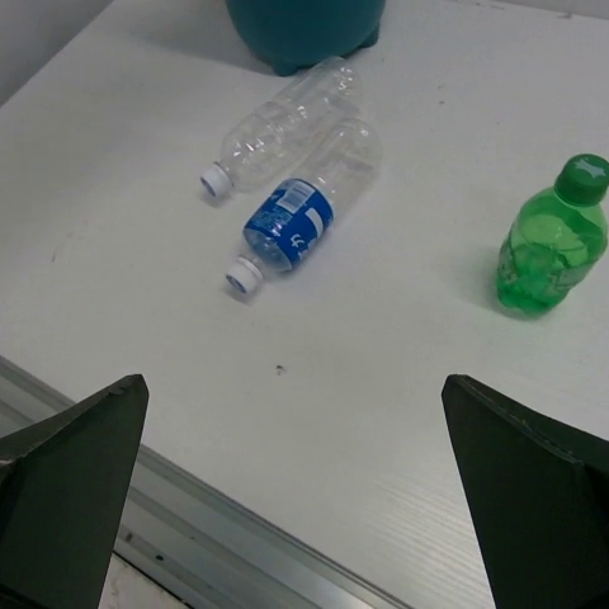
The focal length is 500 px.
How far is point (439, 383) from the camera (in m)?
0.425
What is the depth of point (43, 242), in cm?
56.5
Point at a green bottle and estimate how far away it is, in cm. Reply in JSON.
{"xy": [550, 242], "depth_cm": 36.1}
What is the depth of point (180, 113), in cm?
63.8
